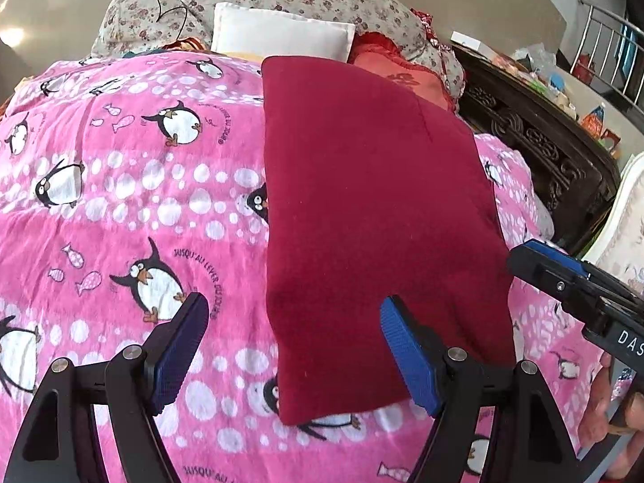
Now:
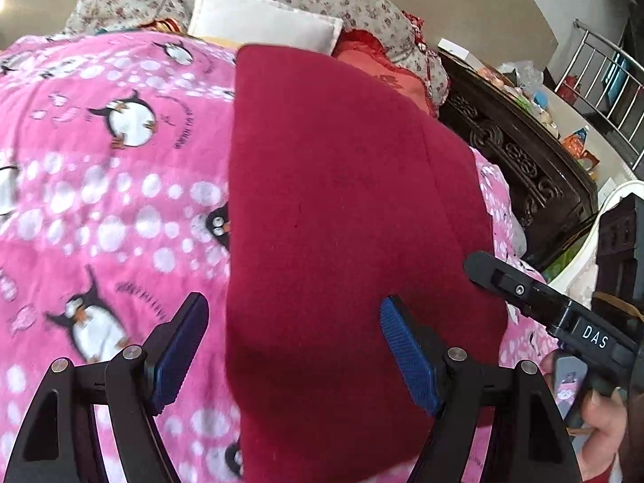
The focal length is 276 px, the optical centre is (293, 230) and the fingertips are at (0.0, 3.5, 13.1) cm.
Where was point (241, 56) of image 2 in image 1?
[265, 68]
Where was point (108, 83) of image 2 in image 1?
[154, 96]
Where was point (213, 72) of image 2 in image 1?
[242, 82]
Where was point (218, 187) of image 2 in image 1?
[256, 172]
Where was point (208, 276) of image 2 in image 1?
[251, 242]
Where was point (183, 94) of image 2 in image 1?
[220, 102]
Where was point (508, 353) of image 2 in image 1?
[528, 316]
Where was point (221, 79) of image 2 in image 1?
[249, 88]
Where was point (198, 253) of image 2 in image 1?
[242, 224]
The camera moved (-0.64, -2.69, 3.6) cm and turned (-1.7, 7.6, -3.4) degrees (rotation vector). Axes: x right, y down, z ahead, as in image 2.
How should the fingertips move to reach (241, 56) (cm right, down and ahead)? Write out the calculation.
Match in image 1: (265, 68)
Lens distortion: too large to triangulate
Depth by eye ~ 15.9 cm
Right of the camera ~ -3.5 cm
Down from the camera ~ -11.9 cm
From the fingertips = (right, down, depth) - fingertips = (-3.5, -11.9, 15.9) - (0.0, 3.5, 13.1) = (-3.5, -15.4, 2.8) cm
Between the fingers? no
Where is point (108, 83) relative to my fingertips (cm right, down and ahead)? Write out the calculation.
Match in image 1: (154, 96)
Lens distortion: too large to triangulate
Depth by eye ~ 15.2 cm
Right of the camera ~ -14.1 cm
Down from the camera ~ -11.2 cm
From the fingertips = (right, down, depth) - fingertips = (-14.1, -11.2, 15.2) - (0.0, 3.5, 13.1) = (-14.1, -14.7, 2.1) cm
Between the fingers? no
